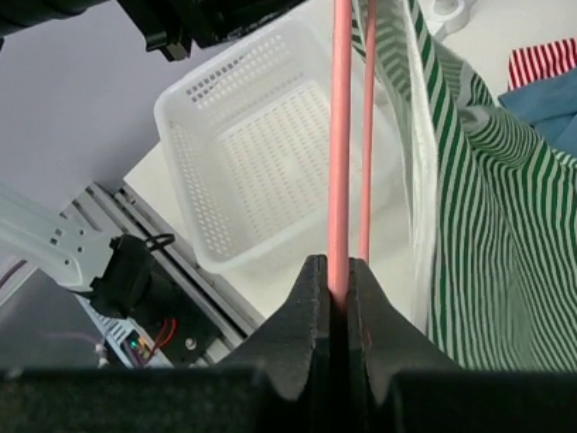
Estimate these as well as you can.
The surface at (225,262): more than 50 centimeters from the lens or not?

Yes

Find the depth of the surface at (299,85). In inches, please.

33.7 inches

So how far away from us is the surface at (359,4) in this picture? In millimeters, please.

235 millimeters

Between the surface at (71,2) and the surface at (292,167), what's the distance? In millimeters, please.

565 millimeters

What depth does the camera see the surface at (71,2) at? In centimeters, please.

23.1 centimeters

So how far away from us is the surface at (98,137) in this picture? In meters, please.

0.932 meters

